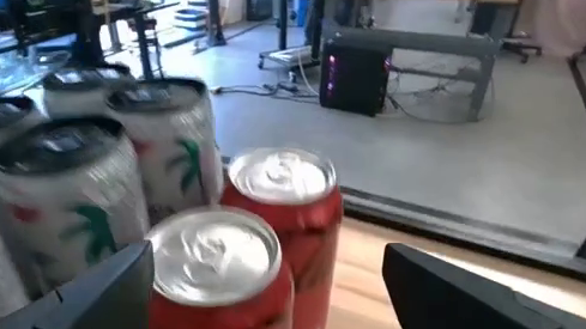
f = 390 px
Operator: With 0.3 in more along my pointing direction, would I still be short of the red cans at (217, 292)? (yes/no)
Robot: Yes.
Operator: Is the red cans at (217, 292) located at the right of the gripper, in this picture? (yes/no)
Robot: No.
